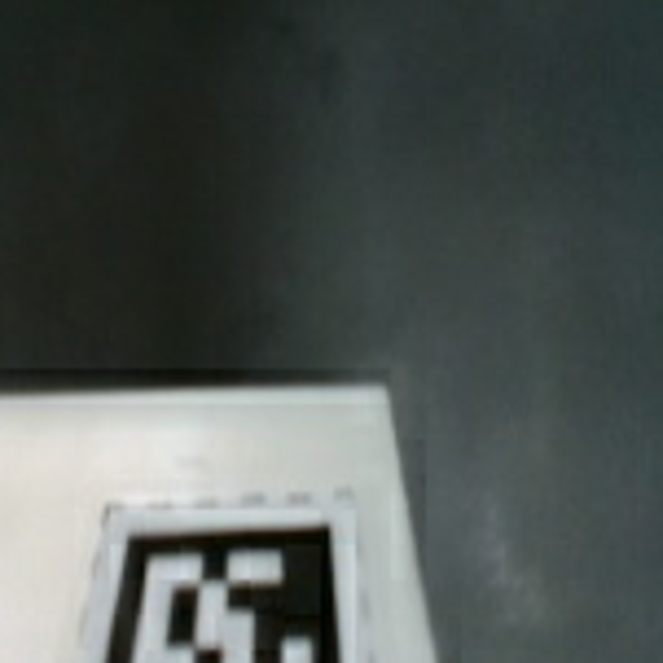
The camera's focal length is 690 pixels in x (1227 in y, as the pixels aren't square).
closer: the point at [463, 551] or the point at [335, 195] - the point at [335, 195]
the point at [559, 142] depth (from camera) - 13.7 cm
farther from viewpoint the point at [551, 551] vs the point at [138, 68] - the point at [551, 551]
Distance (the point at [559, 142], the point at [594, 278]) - 1.9 cm
